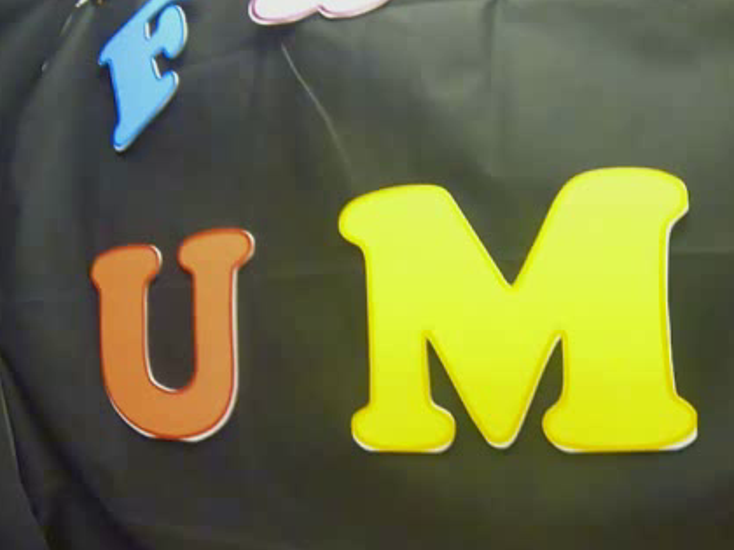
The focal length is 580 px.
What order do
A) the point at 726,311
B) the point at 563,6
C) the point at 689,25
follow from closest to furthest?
the point at 726,311 → the point at 689,25 → the point at 563,6

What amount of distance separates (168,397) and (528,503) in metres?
0.471

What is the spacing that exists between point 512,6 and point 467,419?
53.7 centimetres

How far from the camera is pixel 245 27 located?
2.335 ft

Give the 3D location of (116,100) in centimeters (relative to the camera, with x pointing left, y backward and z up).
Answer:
(40.7, -76.4, 30.9)

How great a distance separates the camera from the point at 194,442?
0.668 m

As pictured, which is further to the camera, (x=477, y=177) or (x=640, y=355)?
(x=477, y=177)

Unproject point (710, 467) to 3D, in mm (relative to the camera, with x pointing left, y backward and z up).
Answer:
(-317, -423, -204)

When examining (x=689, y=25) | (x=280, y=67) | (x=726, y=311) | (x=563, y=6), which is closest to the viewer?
(x=726, y=311)

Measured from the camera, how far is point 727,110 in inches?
18.38

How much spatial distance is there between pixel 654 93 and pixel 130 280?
68.6 cm

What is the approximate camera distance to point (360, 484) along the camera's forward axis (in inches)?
22.57

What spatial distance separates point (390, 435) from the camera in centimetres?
56.1

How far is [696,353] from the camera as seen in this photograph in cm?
44.4

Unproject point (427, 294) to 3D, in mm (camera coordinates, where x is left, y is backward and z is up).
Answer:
(-60, -558, -22)

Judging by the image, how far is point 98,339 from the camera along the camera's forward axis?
0.743m

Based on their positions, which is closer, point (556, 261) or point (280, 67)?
point (556, 261)

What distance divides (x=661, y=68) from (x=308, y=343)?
1.667 feet

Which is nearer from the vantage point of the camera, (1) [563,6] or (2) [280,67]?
(1) [563,6]

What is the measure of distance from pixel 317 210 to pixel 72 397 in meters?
0.510

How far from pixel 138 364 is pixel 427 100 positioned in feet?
1.693

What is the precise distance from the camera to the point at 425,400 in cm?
54.7

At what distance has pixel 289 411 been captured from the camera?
61.6 centimetres
